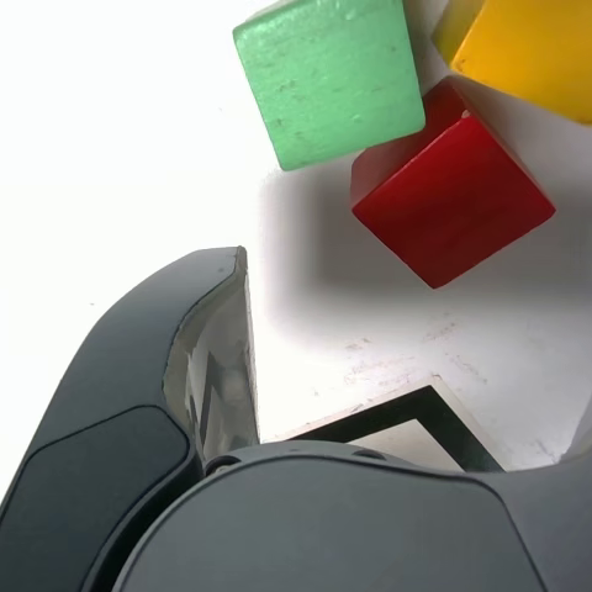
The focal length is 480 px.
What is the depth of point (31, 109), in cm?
18.4
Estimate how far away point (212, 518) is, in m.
0.06
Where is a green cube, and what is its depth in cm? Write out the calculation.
Pixel: (328, 67)
Edge pixels: (254, 95), (410, 50)
Size in pixels = sqrt((410 - 254)^2 + (95 - 50)^2) = 162 px
Physical size: about 4.0 cm
Distance = focal length * physical size / size in pixels = 480 * 4.0 / 162 = 11.9 cm
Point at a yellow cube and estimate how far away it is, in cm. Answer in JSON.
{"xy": [564, 56], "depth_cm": 10.7}
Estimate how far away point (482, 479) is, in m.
0.06
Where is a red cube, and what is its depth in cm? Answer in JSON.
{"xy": [444, 194], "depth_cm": 13.2}
